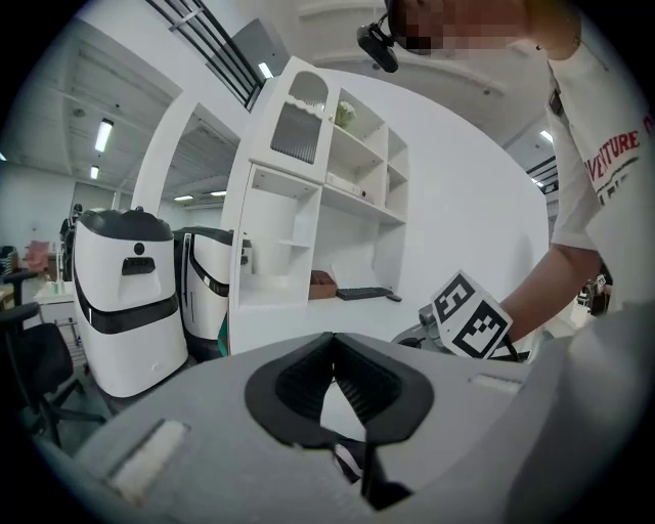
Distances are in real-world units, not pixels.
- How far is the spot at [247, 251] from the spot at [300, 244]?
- 91.2 cm
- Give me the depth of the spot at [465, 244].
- 77.6 cm
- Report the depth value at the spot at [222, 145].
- 194.0 cm
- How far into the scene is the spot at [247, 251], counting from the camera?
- 126.8 cm
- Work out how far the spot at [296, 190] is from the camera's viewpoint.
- 65.8 cm
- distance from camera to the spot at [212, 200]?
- 430.2 cm
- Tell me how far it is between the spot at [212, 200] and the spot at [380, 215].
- 571.6 cm
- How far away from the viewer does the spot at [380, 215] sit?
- 94.1 cm
